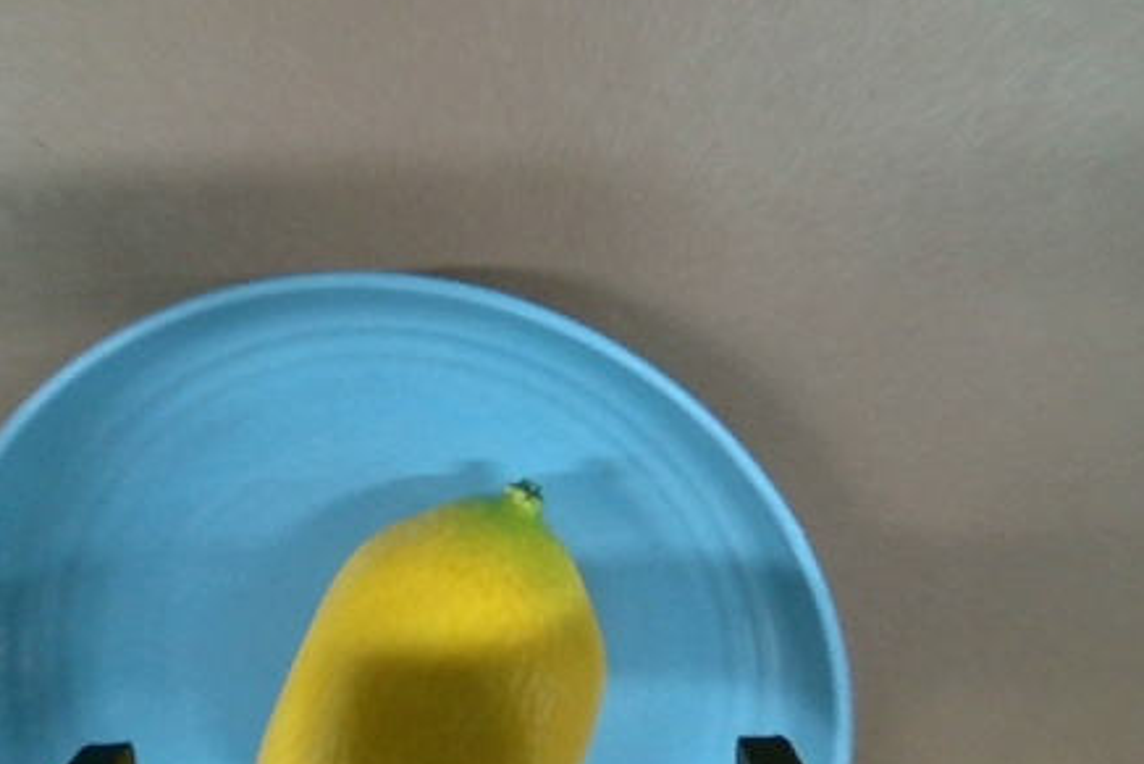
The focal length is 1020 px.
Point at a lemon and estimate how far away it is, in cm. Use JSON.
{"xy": [429, 739], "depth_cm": 17.6}
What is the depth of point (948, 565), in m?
0.23
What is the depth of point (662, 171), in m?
0.21
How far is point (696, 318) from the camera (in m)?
0.22
